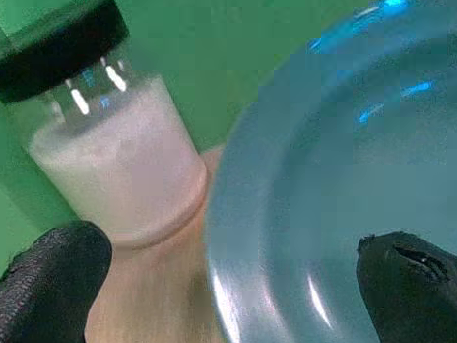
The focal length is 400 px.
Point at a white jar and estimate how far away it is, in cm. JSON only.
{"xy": [103, 130], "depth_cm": 24.5}
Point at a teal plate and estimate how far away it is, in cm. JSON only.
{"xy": [377, 133], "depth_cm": 16.6}
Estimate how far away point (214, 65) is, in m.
0.314
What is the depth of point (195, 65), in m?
0.314
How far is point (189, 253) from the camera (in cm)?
27.4
